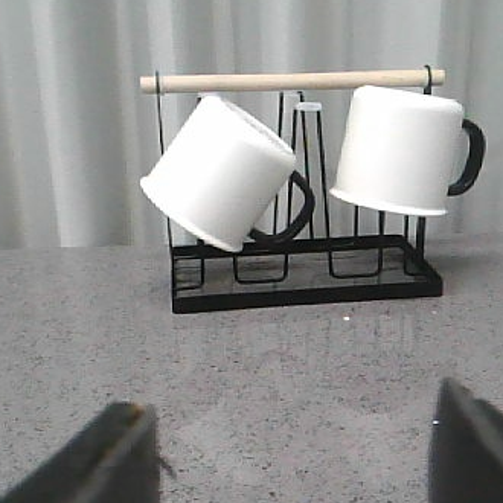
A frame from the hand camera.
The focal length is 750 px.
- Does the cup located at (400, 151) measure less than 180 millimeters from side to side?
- Yes
